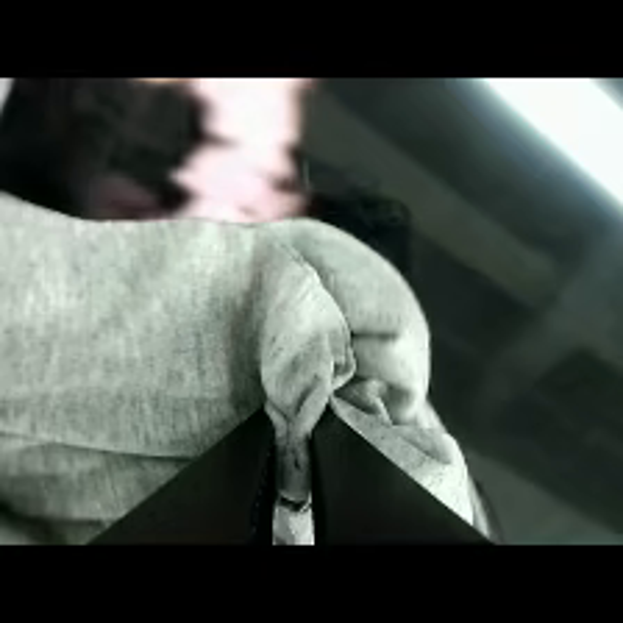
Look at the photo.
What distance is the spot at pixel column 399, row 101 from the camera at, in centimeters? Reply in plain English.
From where the picture was taken, the spot at pixel column 399, row 101 is about 16.4 cm away.
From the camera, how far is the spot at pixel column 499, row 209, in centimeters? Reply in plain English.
Looking through the camera, the spot at pixel column 499, row 209 is about 17.9 cm away.
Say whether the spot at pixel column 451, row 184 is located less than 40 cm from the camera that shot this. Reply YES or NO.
YES
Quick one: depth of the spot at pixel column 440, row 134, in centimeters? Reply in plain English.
The camera is separated from the spot at pixel column 440, row 134 by 16.8 cm.
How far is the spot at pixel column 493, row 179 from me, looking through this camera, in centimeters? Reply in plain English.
The estimated depth of the spot at pixel column 493, row 179 from the camera is 17.5 cm.
